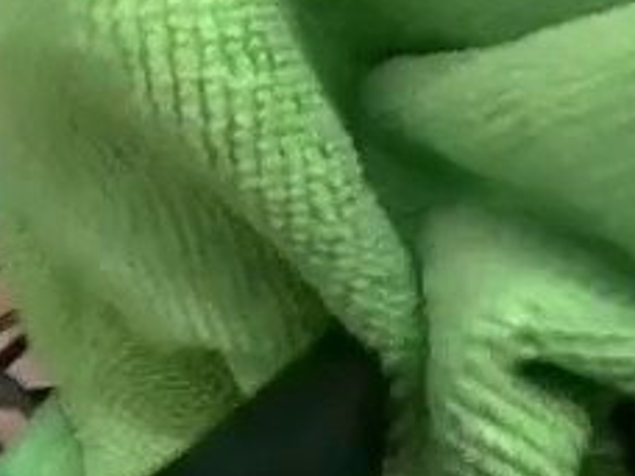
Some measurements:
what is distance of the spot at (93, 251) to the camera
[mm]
98 millimeters.
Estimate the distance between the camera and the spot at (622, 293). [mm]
Close to 74 millimeters.
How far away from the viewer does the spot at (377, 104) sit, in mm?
Estimated at 90 millimeters.
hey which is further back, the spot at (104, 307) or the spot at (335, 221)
The spot at (104, 307) is farther.
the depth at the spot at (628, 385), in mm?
Somewhere near 74 millimeters.
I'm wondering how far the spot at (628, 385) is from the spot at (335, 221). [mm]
approx 30 millimeters
